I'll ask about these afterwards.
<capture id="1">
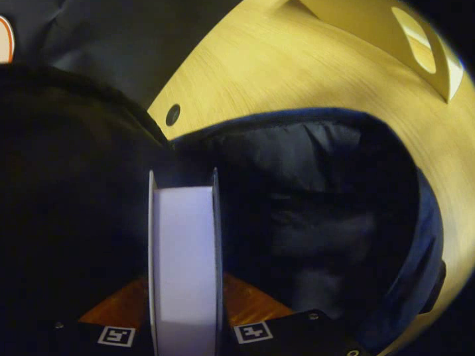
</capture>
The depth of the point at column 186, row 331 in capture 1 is 8 cm.
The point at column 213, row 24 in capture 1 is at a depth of 37 cm.
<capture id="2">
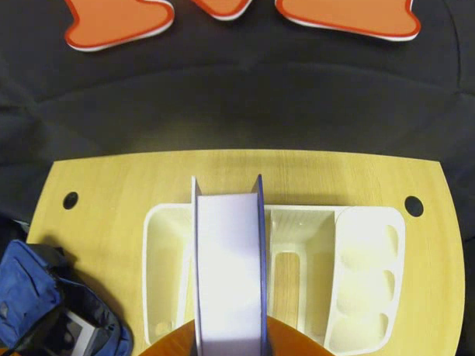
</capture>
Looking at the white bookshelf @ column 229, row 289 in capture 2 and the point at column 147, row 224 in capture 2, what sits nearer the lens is the white bookshelf @ column 229, row 289 in capture 2.
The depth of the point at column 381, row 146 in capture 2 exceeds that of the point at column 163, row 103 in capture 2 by 13 cm.
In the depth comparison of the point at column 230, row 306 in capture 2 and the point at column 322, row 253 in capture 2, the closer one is the point at column 230, row 306 in capture 2.
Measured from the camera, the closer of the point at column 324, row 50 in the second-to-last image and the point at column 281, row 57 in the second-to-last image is the point at column 324, row 50 in the second-to-last image.
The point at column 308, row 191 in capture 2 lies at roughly 51 cm from the camera.
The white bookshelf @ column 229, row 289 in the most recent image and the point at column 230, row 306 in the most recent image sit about 1 cm from each other.
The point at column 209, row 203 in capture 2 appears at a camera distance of 12 cm.
